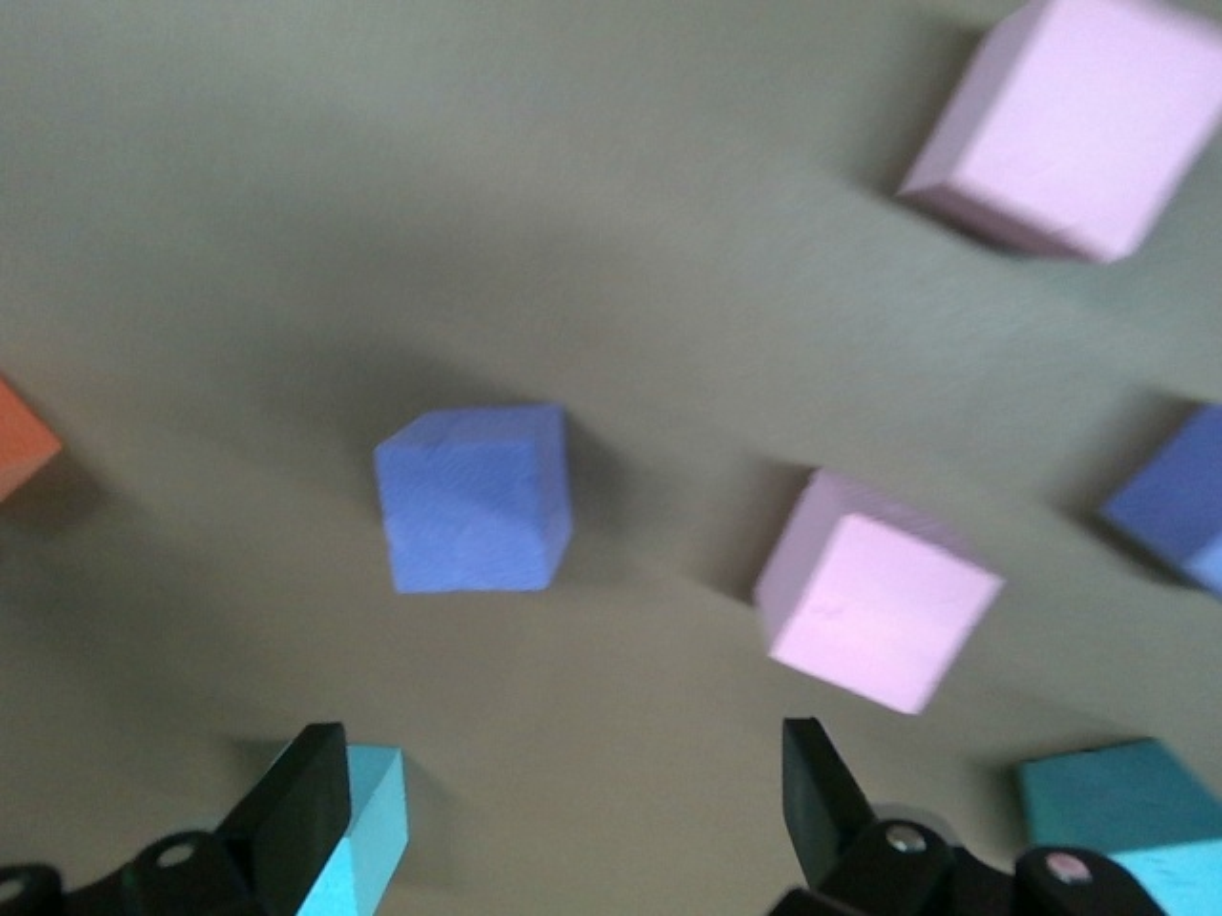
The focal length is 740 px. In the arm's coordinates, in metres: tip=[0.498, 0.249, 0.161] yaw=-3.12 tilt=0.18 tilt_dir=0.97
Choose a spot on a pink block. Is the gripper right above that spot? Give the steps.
Pink block: at (1083, 109)
Going straight down, the gripper lands at: (627, 497)
Offset right in the picture ~ 0.141 m
Offset up in the picture ~ 0.142 m
Picture right, in the arm's axes = (cos(yaw), sin(yaw)) = (cos(-3.12), sin(-3.12)) = (-1.000, -0.022)
Picture up, in the arm's axes = (-sin(yaw), cos(yaw)) = (0.022, -1.000)
Move = offset right * picture right + offset up * picture up = 0.141 * (-1.000, -0.022) + 0.142 * (0.022, -1.000) = (-0.138, -0.145) m
New position = tip + move = (0.498, 0.249) + (-0.138, -0.145) = (0.360, 0.104) m
Length of the move = sqrt((-0.138)**2 + (-0.145)**2) = 0.200 m
Lined up (within 0.02 m)? 0.200 >= 0.02, so no
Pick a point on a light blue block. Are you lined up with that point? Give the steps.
Light blue block: at (354, 878)
Going straight down, the gripper lands at: (627, 497)
Offset right in the picture ~ -0.115 m
Offset up in the picture ~ -0.158 m
Picture right, in the arm's axes = (cos(yaw), sin(yaw)) = (cos(-3.12), sin(-3.12)) = (-1.000, -0.022)
Picture up, in the arm's axes = (-sin(yaw), cos(yaw)) = (0.022, -1.000)
Move = offset right * picture right + offset up * picture up = -0.115 * (-1.000, -0.022) + (-0.158) * (0.022, -1.000) = (0.112, 0.161) m
New position = tip + move = (0.498, 0.249) + (0.112, 0.161) = (0.610, 0.410) m
Length of the move = sqrt(0.112**2 + 0.161**2) = 0.196 m
Lined up (within 0.02 m)? 0.196 >= 0.02, so no
